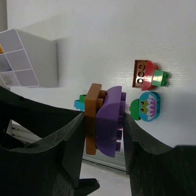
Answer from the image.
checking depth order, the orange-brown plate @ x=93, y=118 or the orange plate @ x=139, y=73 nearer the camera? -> It looks like the orange-brown plate is nearer.
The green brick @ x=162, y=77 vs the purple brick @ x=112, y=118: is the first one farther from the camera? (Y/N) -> Y
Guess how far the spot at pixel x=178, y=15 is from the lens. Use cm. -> Roughly 31 centimetres from the viewpoint.
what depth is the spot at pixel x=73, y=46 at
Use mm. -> 481 millimetres.
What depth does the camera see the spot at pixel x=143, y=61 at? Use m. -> The depth is 0.35 metres.
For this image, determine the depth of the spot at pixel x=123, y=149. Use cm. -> Maybe 41 centimetres.
